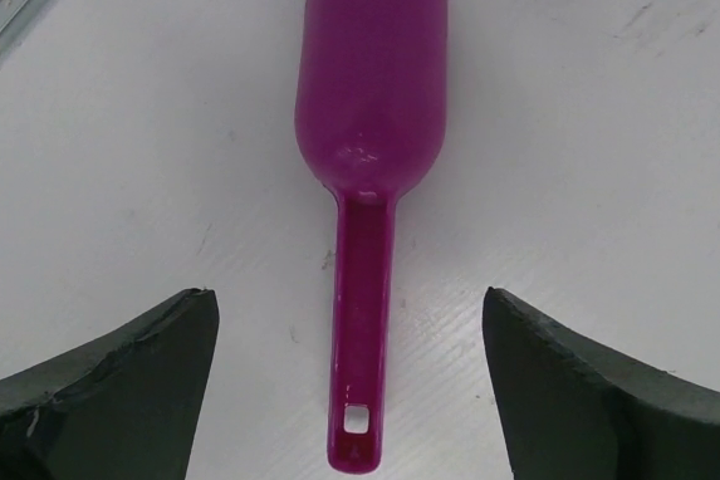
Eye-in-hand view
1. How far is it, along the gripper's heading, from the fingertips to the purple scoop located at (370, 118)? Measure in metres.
0.072 metres
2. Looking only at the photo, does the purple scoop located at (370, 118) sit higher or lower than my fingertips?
higher
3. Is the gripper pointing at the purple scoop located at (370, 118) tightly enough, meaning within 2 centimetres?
yes
